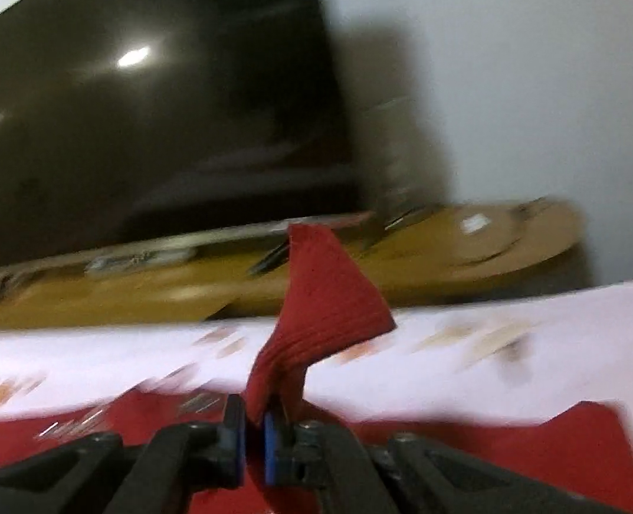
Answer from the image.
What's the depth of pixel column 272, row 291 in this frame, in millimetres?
773 millimetres.

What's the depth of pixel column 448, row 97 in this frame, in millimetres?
1013 millimetres.

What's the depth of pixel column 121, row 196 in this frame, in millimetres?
918 millimetres.

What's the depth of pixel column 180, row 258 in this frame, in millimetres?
979 millimetres.

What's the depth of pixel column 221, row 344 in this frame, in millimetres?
436 millimetres.

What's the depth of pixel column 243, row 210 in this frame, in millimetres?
905 millimetres.

